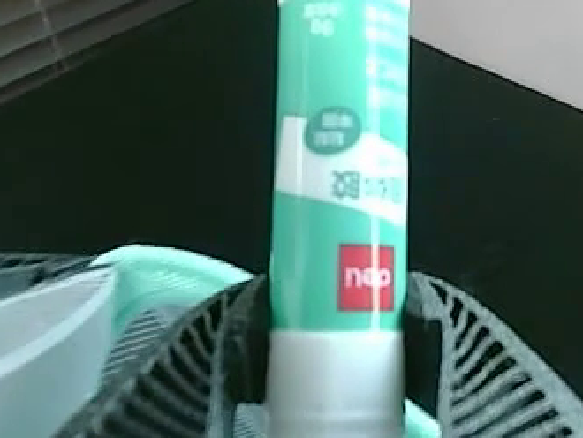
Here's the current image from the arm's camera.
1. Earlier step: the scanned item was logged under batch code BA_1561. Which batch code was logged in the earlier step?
BA_1561
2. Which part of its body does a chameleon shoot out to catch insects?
Its tongue
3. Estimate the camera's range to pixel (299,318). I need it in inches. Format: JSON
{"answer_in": 5.1}
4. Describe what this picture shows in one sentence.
A green and white glue stick is held upright between two dark gripper fingers in front of a black surface.
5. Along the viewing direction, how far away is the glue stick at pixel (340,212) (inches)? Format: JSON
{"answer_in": 5.1}
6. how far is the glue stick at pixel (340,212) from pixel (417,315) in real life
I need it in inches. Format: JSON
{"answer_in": 0.8}
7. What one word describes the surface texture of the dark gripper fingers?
Ribbed
